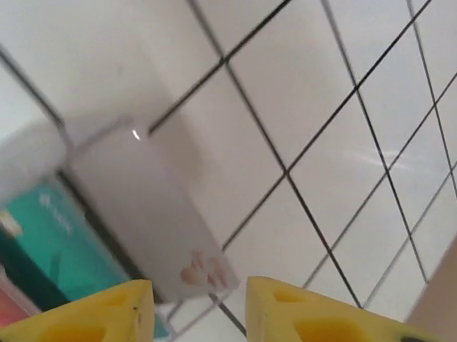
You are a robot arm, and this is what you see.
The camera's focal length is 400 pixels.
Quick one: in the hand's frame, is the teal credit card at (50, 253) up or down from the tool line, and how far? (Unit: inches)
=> 1.1 inches down
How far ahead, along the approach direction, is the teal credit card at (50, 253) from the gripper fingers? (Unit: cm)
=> ~4.7 centimetres
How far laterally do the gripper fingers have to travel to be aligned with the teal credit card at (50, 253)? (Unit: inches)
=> 2.2 inches to the left
